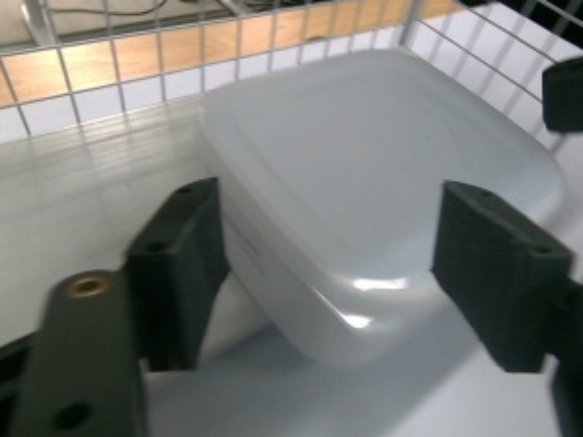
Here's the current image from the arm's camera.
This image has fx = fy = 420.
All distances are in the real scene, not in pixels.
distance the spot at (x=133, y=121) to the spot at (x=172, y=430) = 167 mm
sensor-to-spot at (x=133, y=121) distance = 246 mm
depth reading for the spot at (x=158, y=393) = 166 mm
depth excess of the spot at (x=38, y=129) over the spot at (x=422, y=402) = 63 mm
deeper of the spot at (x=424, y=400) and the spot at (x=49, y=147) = the spot at (x=49, y=147)
